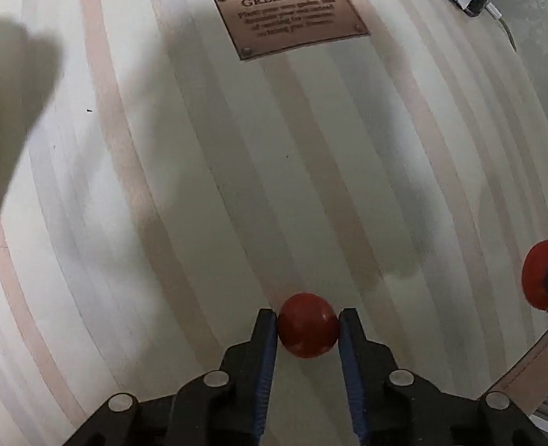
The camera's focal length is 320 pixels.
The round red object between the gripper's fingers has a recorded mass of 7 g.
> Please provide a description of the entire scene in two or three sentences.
A dark gripper holds its two fingers around a small, round, red object resembling a cherry tomato above a pale surface with diagonal stripes. Another red object is partly visible at the right edge, and a flat, reddish-brown item with markings lies at the top. Soft shadows fall across the striped surface.
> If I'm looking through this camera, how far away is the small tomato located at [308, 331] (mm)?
118 mm
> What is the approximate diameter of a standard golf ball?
A standard golf ball is approximately 43 millimetres in diameter.
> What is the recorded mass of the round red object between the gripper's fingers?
The recorded mass of the round red object is 7 g.
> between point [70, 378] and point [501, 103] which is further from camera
point [501, 103]
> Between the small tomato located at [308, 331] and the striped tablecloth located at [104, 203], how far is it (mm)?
103 mm
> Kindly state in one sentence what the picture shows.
The picture shows a black two-fingered gripper positioned around a small, round, red object over a striped surface.
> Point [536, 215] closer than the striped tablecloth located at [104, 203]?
no
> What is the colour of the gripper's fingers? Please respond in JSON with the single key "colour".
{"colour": "black"}
